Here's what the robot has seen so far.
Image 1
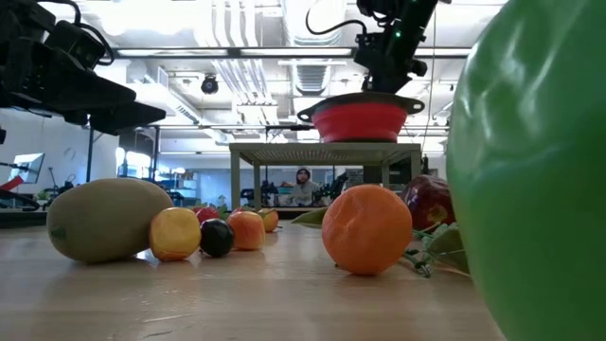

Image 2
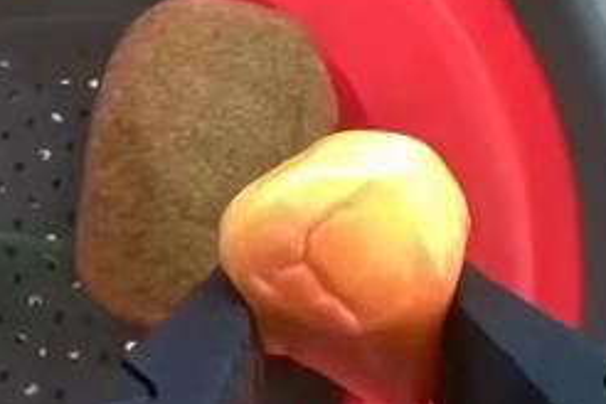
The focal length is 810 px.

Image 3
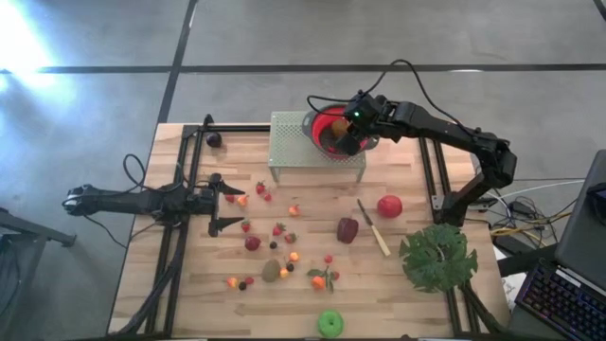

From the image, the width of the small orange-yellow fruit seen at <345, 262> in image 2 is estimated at 0.03 metres.
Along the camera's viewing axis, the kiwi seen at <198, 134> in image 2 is 0.15 metres out.
